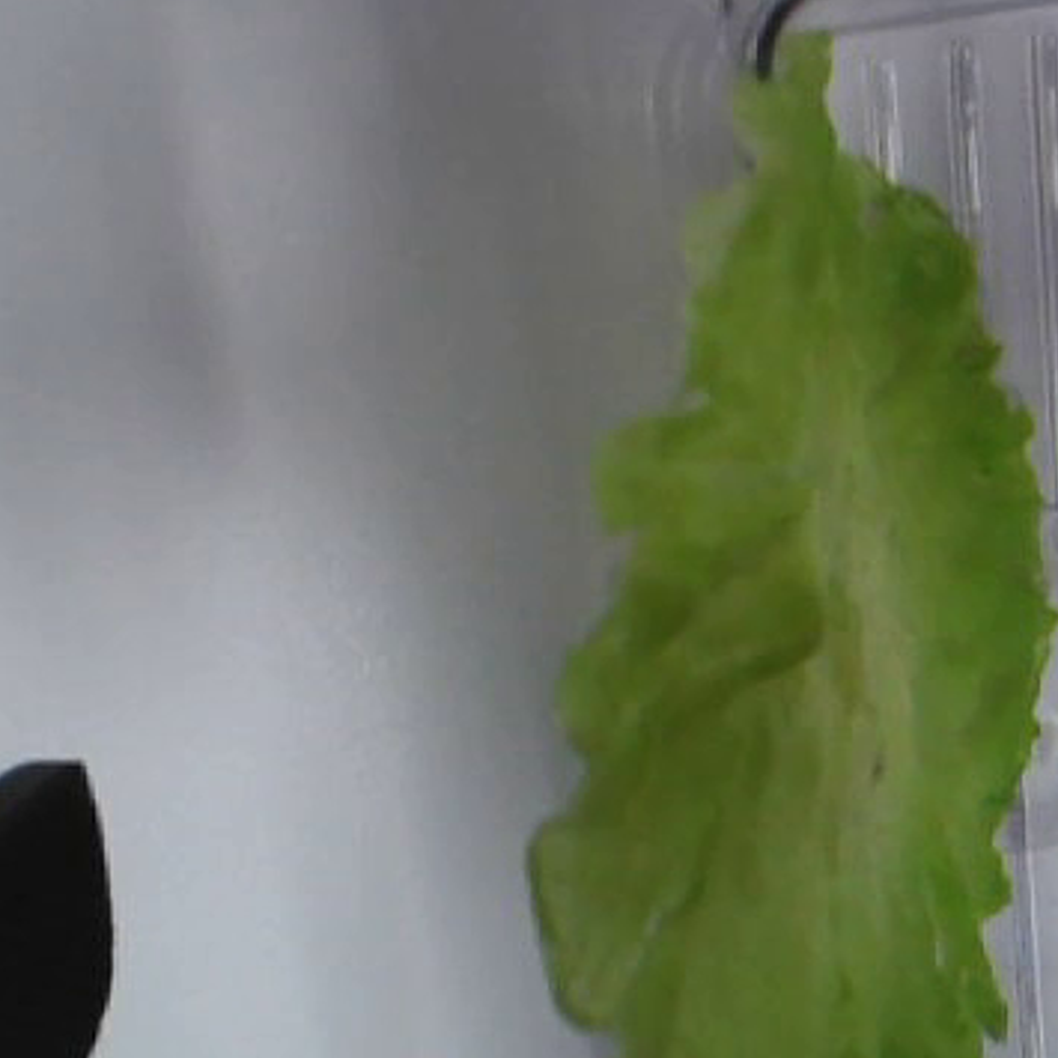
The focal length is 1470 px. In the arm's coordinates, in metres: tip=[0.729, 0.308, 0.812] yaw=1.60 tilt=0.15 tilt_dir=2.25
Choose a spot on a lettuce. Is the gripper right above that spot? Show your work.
Lettuce: pixel (800, 692)
Going straight down, the gripper lands at: (631, 857)
Error right in the picture ≈ 0.017 m
Error up in the picture ≈ 0.008 m
Picture right, in the arm's axes = (cos(yaw), sin(yaw)) = (cos(1.60), sin(1.60)) = (-0.029, 1.000)
Picture up, in the arm's axes = (-sin(yaw), cos(yaw)) = (-1.000, -0.029)
Move = error right · picture right + error up · picture up = 0.017 · (-0.029, 1.000) + 0.008 · (-1.000, -0.029) = (-0.008, 0.017) m
Goal = tip + move = (0.729, 0.308) + (-0.008, 0.017) = (0.721, 0.325) m
Distance to move = √((-0.008)² + 0.017²) = 0.019 m
Lined up (within 0.02 m)? 0.019 < 0.02, so yes
